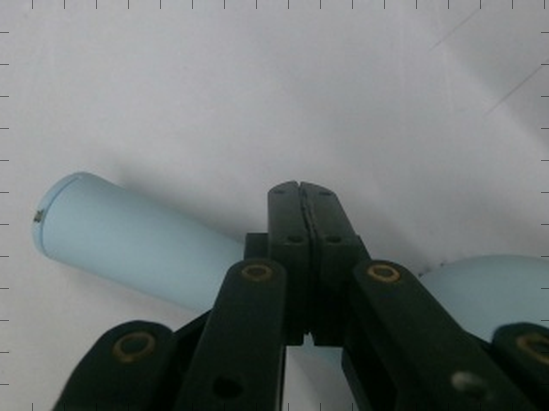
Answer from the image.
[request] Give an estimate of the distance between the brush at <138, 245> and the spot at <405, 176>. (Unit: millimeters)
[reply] I'd say 95 mm.
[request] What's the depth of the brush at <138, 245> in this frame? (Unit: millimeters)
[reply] Depth: 123 mm.
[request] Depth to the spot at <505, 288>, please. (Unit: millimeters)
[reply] 107 mm or so.
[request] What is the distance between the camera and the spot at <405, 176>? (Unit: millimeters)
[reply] Its depth is about 133 mm.
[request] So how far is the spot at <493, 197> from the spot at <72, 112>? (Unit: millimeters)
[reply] Just about 160 mm.
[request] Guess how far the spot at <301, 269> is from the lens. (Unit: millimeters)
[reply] It's 78 mm away.
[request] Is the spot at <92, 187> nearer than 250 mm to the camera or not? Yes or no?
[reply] yes
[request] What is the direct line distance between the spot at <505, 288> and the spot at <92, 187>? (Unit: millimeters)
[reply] My estimate is 134 mm.
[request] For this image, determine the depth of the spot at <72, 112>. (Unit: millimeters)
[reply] Close to 145 mm.
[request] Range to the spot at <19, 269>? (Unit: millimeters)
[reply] Maybe 140 mm.
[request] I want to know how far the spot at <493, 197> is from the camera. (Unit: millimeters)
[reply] 130 mm.
